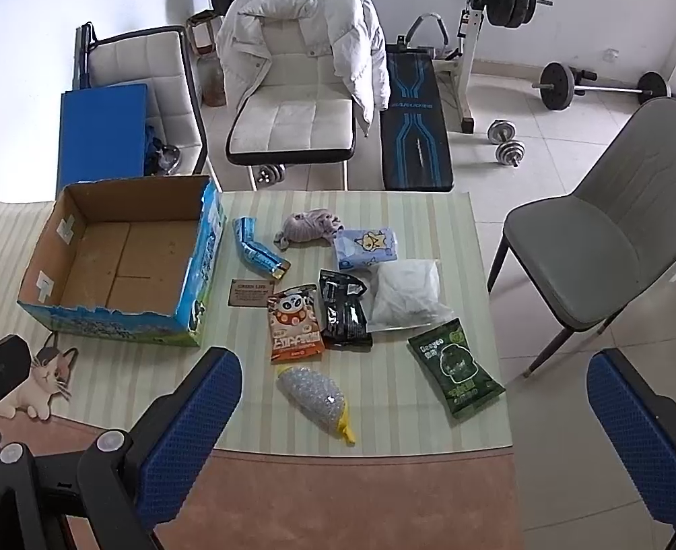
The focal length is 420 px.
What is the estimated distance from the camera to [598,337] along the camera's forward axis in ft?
4.450

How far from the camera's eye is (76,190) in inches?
27.49

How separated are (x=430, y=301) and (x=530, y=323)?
99.1cm

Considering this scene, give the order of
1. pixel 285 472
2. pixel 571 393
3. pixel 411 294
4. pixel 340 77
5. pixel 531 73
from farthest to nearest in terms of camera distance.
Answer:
1. pixel 531 73
2. pixel 340 77
3. pixel 571 393
4. pixel 411 294
5. pixel 285 472

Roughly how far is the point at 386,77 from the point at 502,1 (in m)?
0.708

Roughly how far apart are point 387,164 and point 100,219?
1.247 metres

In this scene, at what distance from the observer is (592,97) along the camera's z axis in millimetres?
2197

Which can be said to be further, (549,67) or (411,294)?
(549,67)

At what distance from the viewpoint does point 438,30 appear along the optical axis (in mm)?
1994

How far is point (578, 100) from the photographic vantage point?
85.44 inches

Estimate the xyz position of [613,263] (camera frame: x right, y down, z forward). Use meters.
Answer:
(0.797, -0.018, 1.019)

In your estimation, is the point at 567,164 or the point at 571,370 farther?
the point at 567,164

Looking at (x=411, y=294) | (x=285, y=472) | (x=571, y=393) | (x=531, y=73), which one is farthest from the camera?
(x=531, y=73)

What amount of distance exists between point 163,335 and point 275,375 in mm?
187

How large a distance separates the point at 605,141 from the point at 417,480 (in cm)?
228.6

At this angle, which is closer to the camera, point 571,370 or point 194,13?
point 571,370

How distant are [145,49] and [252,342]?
1.062 metres

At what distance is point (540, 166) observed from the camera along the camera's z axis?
1.831 metres

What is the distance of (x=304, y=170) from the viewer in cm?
186.4

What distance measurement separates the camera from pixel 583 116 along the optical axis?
2.079 meters

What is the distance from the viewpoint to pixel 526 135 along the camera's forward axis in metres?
1.965

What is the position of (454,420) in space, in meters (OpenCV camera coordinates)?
(0.161, 0.216, 0.563)

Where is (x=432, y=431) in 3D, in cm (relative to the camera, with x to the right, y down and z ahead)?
(12.8, 22.7, 55.8)
